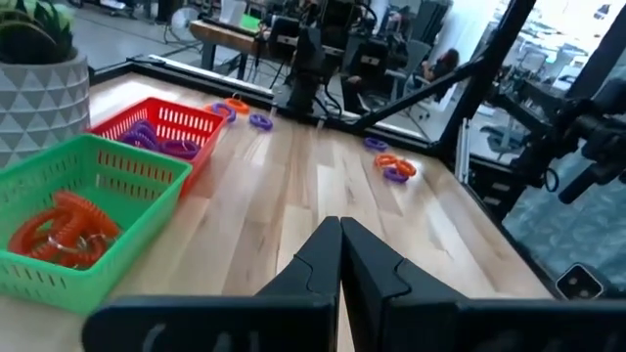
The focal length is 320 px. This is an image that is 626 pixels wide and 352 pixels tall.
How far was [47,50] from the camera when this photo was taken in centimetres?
26.4

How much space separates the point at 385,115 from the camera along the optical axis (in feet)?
2.426

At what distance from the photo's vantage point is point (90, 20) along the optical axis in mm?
3521

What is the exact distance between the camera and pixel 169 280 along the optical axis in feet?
0.848

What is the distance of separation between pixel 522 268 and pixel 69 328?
514 mm

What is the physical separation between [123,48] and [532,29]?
4269mm

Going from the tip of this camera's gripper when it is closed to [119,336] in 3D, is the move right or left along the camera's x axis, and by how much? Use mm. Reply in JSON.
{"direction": "left", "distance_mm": 32}

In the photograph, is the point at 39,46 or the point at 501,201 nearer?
the point at 39,46

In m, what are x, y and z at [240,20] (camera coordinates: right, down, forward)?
(-0.447, -0.942, 1.860)

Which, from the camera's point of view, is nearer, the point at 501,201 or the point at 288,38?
the point at 288,38

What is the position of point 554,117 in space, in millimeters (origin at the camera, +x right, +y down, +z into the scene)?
(572, -148, 751)

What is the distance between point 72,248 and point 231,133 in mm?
345

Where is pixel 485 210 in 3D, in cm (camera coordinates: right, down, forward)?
(31.8, 5.9, 58.9)

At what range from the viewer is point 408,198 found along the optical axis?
0.536m

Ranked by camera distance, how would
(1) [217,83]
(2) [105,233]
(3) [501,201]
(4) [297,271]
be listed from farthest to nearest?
1. (3) [501,201]
2. (1) [217,83]
3. (2) [105,233]
4. (4) [297,271]

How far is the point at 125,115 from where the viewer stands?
38.7cm

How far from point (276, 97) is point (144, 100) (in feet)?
1.141

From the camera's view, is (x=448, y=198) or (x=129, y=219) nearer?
(x=129, y=219)

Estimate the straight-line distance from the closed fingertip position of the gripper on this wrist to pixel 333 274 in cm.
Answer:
4.4

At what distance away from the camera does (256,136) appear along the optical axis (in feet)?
1.873

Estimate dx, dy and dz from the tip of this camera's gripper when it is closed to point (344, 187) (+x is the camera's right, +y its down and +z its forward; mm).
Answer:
(36, -7, 393)

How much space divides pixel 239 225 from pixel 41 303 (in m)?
0.172

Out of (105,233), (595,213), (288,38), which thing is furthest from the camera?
(595,213)

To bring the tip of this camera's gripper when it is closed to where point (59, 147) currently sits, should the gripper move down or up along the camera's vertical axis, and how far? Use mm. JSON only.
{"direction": "up", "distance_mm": 47}

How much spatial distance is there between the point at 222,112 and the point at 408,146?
432mm

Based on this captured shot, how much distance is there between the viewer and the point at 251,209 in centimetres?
37.9

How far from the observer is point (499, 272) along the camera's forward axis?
42.0 cm
